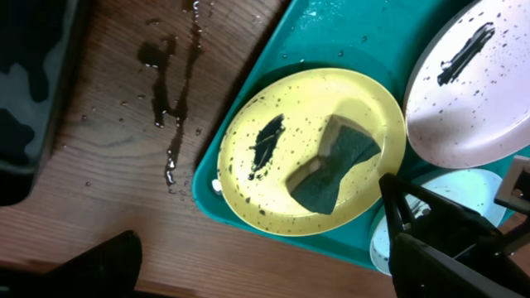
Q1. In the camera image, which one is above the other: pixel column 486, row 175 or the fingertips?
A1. pixel column 486, row 175

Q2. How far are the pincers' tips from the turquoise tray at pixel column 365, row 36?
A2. roughly 20.3cm

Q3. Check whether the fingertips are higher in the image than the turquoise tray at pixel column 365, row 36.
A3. no

